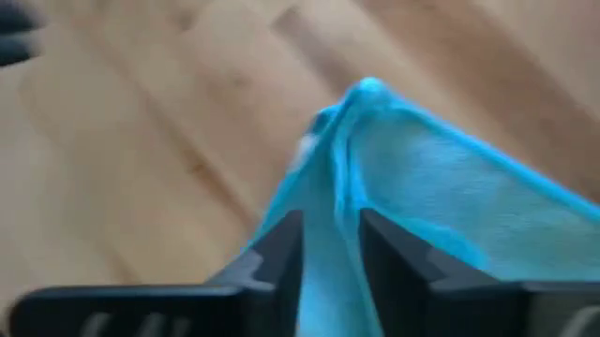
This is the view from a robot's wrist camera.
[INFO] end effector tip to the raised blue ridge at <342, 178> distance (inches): 2
